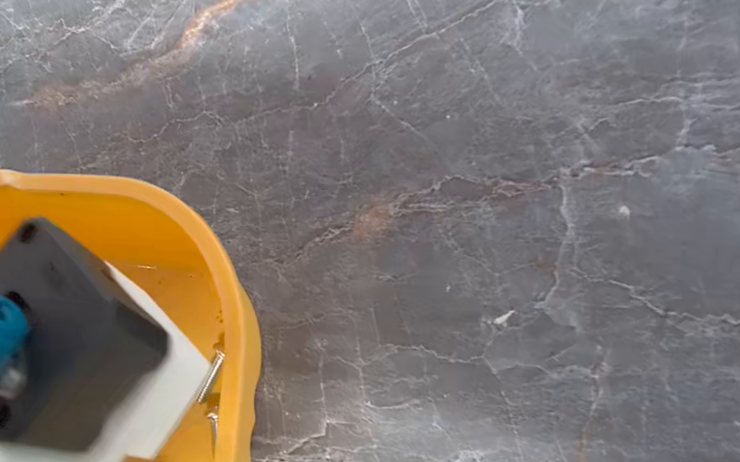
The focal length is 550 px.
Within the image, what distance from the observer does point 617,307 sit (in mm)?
212

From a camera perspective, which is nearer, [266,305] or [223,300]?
[223,300]

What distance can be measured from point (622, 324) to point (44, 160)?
243 millimetres

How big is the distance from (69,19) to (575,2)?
21.7cm

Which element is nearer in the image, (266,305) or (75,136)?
(266,305)

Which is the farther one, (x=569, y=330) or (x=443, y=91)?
(x=443, y=91)

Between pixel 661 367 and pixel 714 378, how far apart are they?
0.01 meters

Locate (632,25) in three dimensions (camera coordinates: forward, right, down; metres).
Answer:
(0.233, 0.082, -0.062)

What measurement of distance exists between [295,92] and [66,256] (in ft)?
0.51

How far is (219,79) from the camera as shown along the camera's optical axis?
0.24 metres

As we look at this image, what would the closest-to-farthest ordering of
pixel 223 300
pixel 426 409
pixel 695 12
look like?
pixel 223 300, pixel 426 409, pixel 695 12

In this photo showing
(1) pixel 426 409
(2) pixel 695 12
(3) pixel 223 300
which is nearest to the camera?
(3) pixel 223 300

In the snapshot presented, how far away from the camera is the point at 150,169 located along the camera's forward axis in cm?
23.6

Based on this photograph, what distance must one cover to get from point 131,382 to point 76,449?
1.8 cm

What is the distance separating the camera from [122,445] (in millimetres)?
107

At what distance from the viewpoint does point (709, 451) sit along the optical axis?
0.20 m

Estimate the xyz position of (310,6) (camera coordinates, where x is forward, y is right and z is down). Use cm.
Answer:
(24.6, -2.8, -8.7)

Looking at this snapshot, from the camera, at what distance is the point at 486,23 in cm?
23.8

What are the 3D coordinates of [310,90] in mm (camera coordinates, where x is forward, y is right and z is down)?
(238, -27, -53)

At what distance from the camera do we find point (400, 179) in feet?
0.74

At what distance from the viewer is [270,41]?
0.803 feet

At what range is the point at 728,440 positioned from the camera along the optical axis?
0.20 meters

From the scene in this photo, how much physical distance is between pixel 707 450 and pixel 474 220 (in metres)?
0.09
